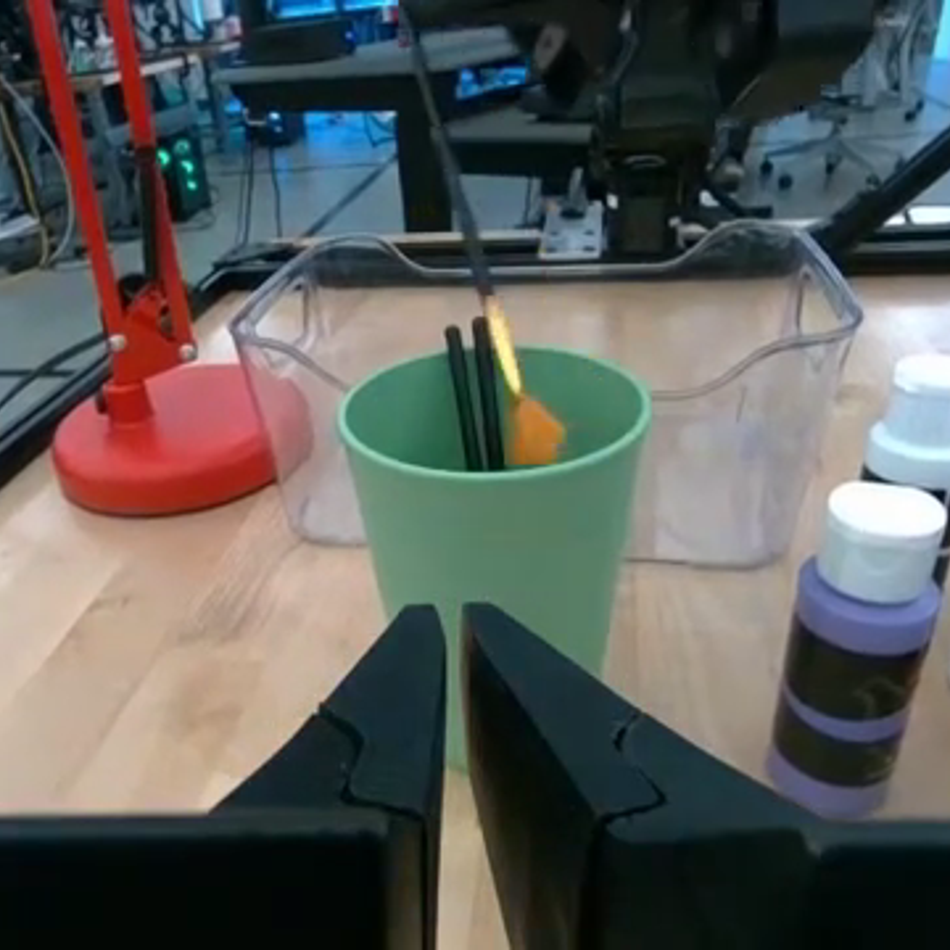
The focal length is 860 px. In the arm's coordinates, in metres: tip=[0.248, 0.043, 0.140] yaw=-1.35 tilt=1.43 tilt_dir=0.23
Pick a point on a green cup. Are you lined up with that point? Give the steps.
Green cup: pixel (505, 539)
Going straight down, the gripper lands: below the image
Error right in the image ≈ 0.021 m
Error up in the image ≈ 0.095 m
Image right, in the arm's axes = (cos(yaw), sin(yaw)) = (cos(-1.35), sin(-1.35)) = (0.219, -0.976)
Image up, in the arm's axes = (-sin(yaw), cos(yaw)) = (0.976, 0.219)
Move = error right × image right + error up × image up = 0.021 × (0.219, -0.976) + 0.095 × (0.976, 0.219) = (0.097, 0.000) m
Goal = tip + move = (0.248, 0.043) + (0.097, 0.000) = (0.345, 0.043) m
Length of the move = √(0.097² + 0.000²) = 0.097 m
Lined up (within 0.02 m)? 0.097 ≥ 0.02, so no
